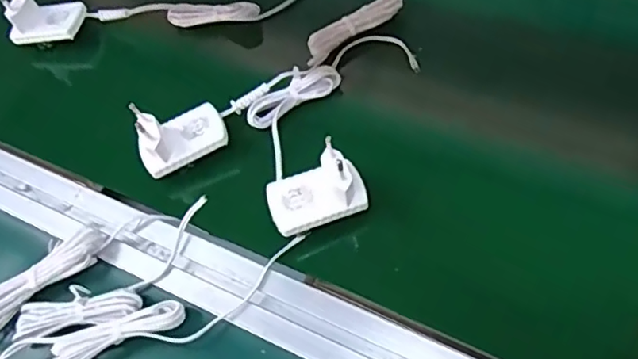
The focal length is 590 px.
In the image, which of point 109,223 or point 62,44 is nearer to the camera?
point 109,223

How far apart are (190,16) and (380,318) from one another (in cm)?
30.3

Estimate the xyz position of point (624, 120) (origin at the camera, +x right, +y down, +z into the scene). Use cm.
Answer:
(32.7, -6.3, 60.8)

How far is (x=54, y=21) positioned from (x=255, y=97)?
0.717 feet

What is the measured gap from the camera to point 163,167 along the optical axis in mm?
411

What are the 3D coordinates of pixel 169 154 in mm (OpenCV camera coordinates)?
(-103, -18, 413)

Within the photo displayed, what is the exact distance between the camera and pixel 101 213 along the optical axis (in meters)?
0.424

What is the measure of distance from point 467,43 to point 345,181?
31.8 centimetres

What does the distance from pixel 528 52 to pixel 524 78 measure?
29 millimetres

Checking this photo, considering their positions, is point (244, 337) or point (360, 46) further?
point (360, 46)

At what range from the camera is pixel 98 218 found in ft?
1.395

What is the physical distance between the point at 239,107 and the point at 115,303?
0.158m

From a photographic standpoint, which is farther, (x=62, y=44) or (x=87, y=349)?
(x=62, y=44)

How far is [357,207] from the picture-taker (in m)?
0.368

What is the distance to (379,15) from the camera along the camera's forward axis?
1.505 ft

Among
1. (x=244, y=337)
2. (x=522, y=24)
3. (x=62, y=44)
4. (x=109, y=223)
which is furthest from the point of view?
(x=522, y=24)

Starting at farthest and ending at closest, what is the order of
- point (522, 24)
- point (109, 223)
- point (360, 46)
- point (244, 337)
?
point (522, 24)
point (360, 46)
point (109, 223)
point (244, 337)

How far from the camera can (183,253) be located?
394mm

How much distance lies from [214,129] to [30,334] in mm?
173

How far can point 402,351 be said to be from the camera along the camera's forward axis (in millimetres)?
338

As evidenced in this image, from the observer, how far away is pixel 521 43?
1.955 feet

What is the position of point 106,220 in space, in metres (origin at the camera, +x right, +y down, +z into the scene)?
(-0.149, 0.029, 0.422)

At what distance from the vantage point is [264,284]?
36.7cm
